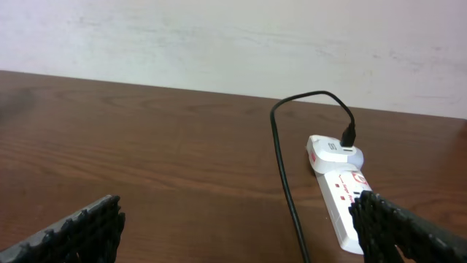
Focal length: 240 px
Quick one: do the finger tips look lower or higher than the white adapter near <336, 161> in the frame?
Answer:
In the frame, the finger tips appear lower than the white adapter near <336, 161>.
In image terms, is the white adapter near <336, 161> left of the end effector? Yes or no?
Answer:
no
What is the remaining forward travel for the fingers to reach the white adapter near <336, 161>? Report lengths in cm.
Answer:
Still 20.7 cm.
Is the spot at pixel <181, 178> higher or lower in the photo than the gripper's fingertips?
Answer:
In the photo, the spot at pixel <181, 178> appears higher than the gripper's fingertips.
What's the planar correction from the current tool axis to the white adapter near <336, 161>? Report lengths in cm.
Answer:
Move 14.4 cm to the right and 10.2 cm down.
